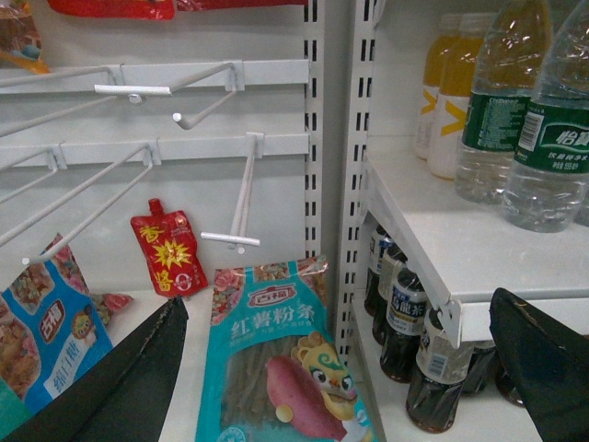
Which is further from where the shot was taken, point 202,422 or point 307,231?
point 307,231

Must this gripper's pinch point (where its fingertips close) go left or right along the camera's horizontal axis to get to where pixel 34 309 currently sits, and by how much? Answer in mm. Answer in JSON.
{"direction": "left", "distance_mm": 258}

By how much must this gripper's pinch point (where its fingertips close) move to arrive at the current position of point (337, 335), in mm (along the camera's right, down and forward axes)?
(64, 197, 682)

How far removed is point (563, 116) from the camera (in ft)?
0.980

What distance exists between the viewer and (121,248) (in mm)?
614

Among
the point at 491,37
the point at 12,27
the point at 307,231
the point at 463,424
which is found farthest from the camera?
the point at 307,231

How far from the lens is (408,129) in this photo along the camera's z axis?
556 mm

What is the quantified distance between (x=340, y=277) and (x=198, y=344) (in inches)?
11.30

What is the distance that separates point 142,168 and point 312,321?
1.086 ft

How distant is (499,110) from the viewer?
35.1 centimetres

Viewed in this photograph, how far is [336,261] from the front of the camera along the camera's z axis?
0.713 m

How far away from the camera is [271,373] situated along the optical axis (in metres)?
0.440

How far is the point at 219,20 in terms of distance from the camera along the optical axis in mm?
456

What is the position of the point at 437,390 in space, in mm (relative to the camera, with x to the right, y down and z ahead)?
(161, 190, 439)

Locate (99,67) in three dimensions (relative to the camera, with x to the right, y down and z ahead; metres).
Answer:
(-0.246, -0.200, 0.442)

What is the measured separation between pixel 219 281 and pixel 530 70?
0.522 m

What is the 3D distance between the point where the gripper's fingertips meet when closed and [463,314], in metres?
0.207

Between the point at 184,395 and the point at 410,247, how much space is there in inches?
13.34

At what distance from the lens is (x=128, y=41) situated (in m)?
0.453

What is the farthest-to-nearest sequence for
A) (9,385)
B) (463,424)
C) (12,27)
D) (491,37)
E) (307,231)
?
(307,231)
(463,424)
(12,27)
(491,37)
(9,385)

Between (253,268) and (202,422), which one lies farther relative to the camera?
(253,268)

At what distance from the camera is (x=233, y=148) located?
0.518 m

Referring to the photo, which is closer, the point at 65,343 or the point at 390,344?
the point at 65,343

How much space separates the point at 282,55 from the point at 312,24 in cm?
5.7

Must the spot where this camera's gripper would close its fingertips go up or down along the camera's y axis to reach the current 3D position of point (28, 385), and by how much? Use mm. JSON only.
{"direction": "down", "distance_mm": 110}

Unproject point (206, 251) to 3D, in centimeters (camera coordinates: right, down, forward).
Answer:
(-16.5, 3.4, 63.3)

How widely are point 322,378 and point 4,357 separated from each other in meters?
0.312
